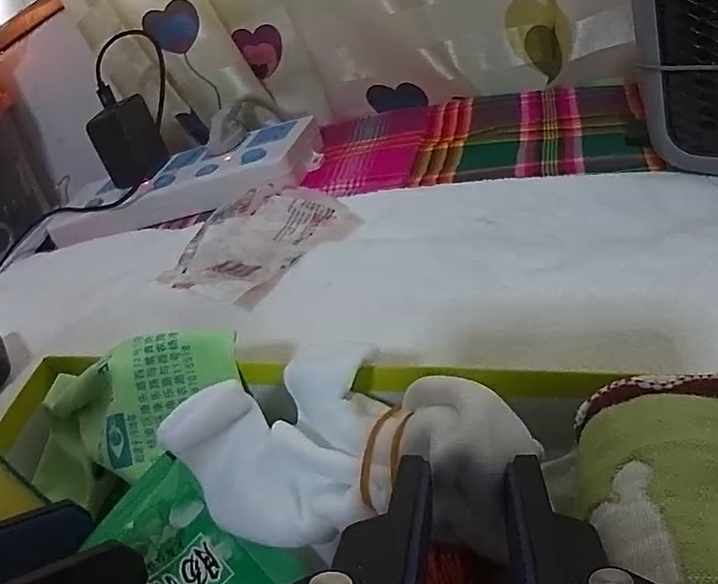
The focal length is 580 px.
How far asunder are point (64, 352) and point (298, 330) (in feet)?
0.51

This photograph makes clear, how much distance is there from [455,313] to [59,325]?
250 mm

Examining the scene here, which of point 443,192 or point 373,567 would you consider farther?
point 443,192

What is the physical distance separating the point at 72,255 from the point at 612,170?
14.50 inches

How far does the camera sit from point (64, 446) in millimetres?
198

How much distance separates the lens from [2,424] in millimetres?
210

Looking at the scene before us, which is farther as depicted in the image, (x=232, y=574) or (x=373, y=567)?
(x=232, y=574)

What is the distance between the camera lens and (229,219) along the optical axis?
0.32m

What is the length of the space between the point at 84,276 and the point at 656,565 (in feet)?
1.24

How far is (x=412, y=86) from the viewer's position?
1.376 ft

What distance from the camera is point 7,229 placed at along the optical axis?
0.54 metres

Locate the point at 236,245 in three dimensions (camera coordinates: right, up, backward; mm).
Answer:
(-64, 24, -295)

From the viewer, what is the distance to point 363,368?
0.16 meters

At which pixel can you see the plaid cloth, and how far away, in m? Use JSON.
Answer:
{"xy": [513, 136], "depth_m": 0.354}

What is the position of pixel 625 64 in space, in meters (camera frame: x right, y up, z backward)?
(0.181, 0.166, -0.352)

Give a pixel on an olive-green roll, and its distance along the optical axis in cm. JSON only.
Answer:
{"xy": [681, 487], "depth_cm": 8.8}

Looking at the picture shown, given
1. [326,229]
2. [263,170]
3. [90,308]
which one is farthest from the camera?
[263,170]

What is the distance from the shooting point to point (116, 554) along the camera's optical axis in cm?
12.9

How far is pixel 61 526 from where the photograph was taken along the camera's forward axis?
15.0 centimetres
